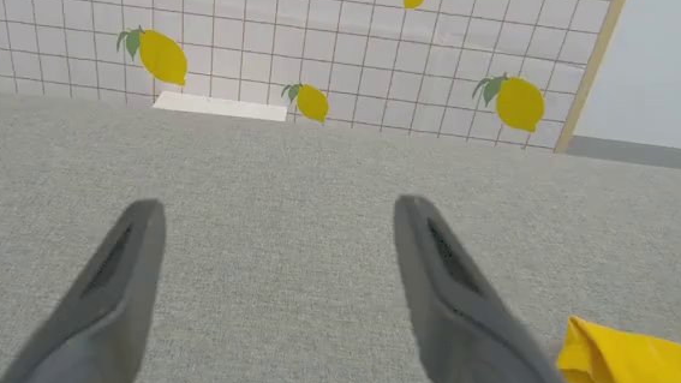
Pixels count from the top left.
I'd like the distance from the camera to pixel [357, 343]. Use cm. about 27.2 cm
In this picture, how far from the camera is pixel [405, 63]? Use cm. about 95.2 cm
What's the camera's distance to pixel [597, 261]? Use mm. about 359 mm
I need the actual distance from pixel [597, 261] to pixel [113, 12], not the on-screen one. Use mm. about 807 mm
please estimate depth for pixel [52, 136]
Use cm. about 39.1 cm
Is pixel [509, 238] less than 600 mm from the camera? yes
